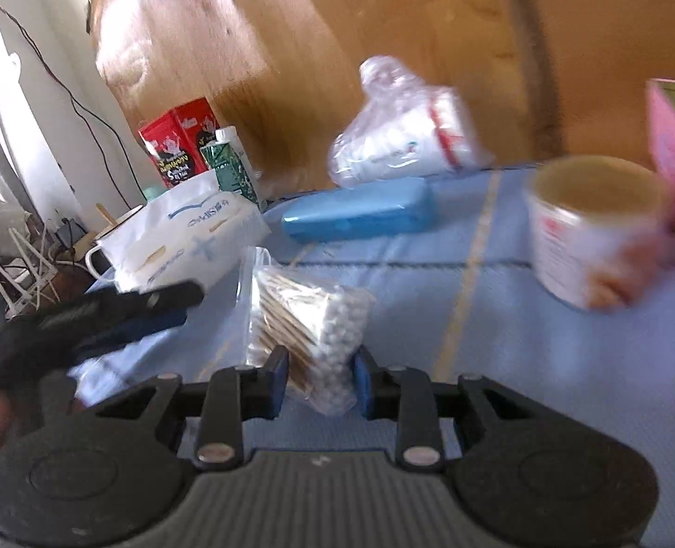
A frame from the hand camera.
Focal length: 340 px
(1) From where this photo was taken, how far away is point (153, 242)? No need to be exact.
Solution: 0.32 m
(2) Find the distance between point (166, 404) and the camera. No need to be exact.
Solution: 0.07 m
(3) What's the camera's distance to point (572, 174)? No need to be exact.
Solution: 0.17 m
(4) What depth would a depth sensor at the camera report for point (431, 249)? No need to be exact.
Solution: 0.26 m
